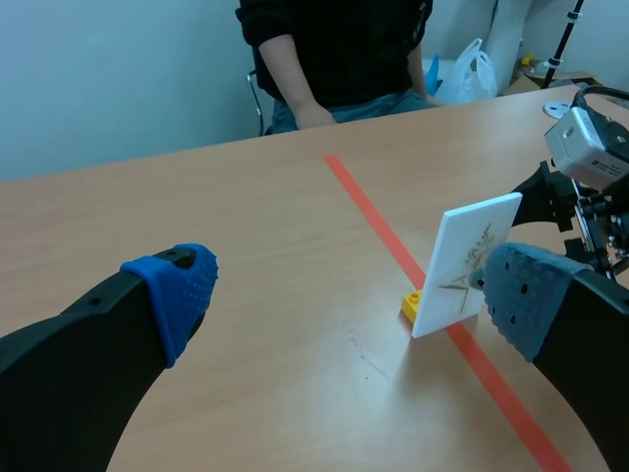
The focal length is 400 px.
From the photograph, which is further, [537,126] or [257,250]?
[537,126]

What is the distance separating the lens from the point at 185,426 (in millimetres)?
311

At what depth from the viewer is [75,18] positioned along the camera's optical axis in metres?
0.789

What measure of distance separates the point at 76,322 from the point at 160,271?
0.024m

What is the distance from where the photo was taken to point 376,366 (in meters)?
0.347

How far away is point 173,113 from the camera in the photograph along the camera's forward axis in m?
1.010

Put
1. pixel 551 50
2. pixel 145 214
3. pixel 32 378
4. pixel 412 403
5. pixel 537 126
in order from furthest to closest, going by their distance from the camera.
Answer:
1. pixel 551 50
2. pixel 537 126
3. pixel 145 214
4. pixel 412 403
5. pixel 32 378

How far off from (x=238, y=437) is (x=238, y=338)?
3.57 inches

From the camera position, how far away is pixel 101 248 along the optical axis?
461mm

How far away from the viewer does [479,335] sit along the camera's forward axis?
14.59 inches

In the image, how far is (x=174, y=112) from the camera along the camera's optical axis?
1010mm

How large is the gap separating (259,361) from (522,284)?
0.949 ft

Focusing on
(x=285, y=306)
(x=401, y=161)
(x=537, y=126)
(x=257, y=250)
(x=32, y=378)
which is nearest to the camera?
(x=32, y=378)

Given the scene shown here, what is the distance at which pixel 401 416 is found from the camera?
31.5cm

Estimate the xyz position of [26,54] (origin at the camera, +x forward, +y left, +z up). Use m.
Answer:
(0.777, 0.564, 0.355)

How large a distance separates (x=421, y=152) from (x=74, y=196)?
19.85 inches

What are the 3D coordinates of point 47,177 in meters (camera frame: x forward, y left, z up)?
(0.568, 0.385, 0.084)

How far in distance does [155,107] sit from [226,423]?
0.870 m

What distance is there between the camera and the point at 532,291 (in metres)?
0.097

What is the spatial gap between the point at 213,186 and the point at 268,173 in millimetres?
80

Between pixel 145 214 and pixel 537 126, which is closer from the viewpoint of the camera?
pixel 145 214

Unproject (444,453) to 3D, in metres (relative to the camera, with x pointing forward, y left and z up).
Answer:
(0.294, -0.099, -0.166)

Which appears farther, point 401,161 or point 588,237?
point 401,161
